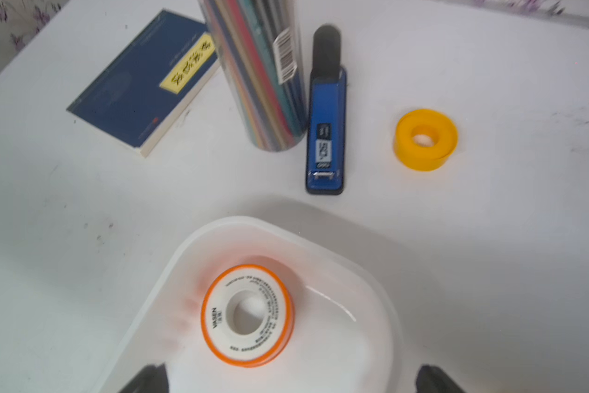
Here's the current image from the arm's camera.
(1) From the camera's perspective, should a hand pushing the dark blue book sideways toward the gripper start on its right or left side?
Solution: Left
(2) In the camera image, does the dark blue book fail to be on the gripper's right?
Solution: Yes
